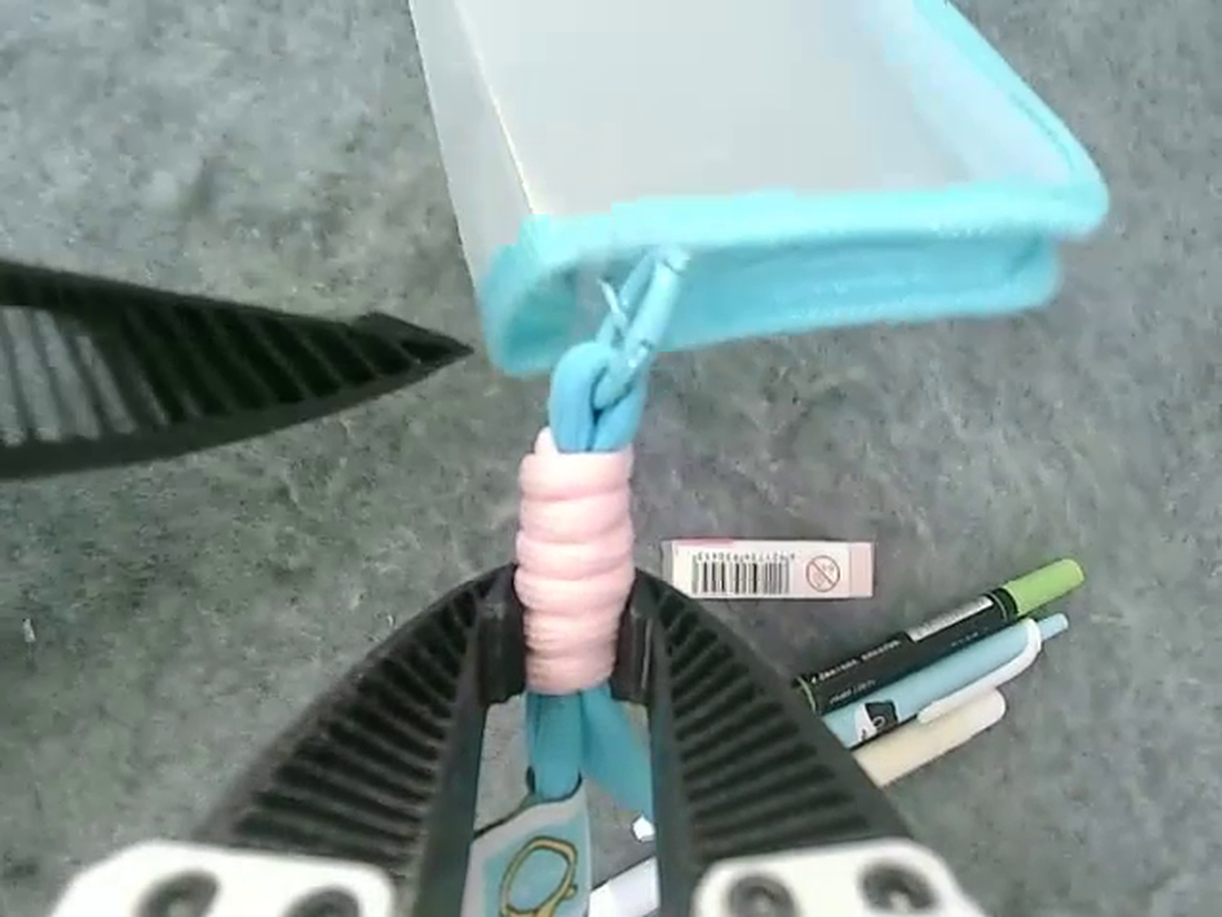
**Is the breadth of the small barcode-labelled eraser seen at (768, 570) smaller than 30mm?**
yes

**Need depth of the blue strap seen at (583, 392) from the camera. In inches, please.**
approx. 5in

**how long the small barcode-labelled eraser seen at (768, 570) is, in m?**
approx. 0.06m

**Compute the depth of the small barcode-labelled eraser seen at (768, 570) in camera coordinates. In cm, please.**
approx. 24cm

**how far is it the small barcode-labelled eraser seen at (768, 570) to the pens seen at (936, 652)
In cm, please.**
approx. 6cm

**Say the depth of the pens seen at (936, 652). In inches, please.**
approx. 10in

